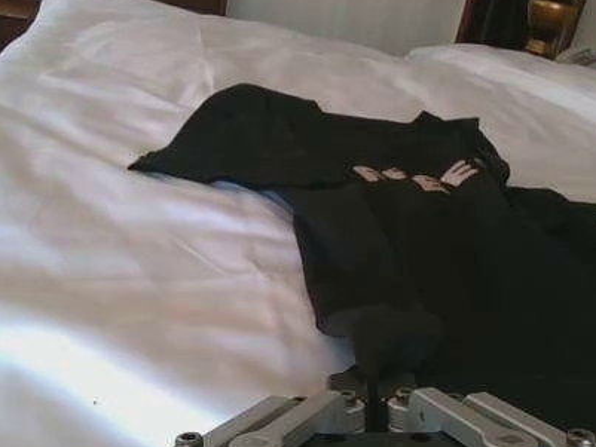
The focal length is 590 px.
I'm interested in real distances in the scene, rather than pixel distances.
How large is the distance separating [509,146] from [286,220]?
540mm

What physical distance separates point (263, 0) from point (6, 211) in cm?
335.6

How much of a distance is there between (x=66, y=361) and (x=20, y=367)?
0.02m

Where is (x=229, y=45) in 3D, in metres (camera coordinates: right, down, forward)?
(-0.130, -0.343, 1.156)

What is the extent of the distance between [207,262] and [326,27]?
3.48 meters

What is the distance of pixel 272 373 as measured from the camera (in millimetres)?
301

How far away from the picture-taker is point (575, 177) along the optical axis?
2.606 ft

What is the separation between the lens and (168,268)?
381 mm

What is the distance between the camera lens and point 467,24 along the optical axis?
3.69 m

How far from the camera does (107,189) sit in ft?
1.53

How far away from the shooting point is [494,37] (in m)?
3.70

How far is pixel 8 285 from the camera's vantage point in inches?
13.19

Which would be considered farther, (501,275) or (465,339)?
(501,275)

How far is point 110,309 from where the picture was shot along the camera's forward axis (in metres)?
0.33

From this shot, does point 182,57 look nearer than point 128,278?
No

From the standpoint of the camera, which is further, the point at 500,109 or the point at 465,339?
the point at 500,109

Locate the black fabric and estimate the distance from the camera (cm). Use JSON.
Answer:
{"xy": [480, 271], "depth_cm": 42.6}

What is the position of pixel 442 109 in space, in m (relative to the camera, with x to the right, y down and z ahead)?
(0.249, -0.197, 1.004)
